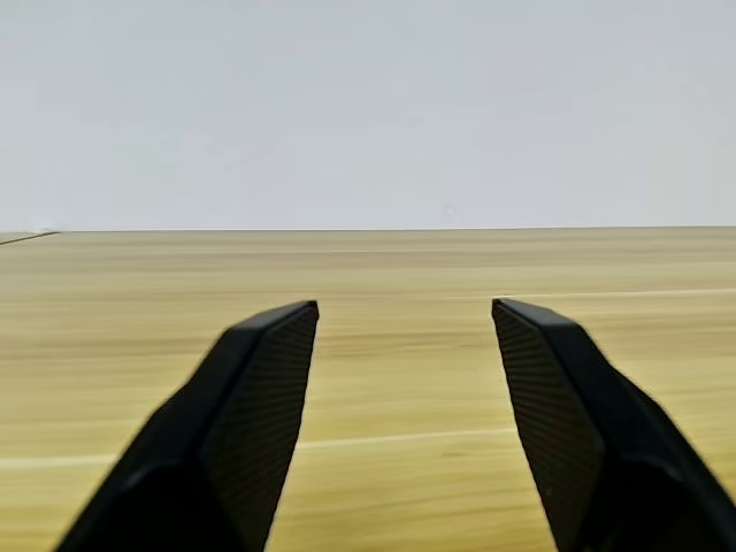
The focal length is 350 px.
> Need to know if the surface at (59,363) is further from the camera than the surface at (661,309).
no
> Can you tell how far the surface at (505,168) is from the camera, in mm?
I'd say 584 millimetres.
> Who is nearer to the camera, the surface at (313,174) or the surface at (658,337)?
That's the surface at (658,337).
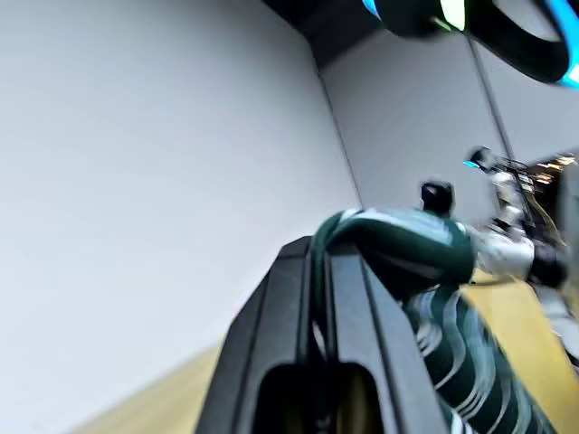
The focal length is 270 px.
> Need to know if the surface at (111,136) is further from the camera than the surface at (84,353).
yes
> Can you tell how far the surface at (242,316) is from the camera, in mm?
I'd say 63 millimetres.
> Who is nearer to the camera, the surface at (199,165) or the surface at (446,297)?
That's the surface at (446,297).
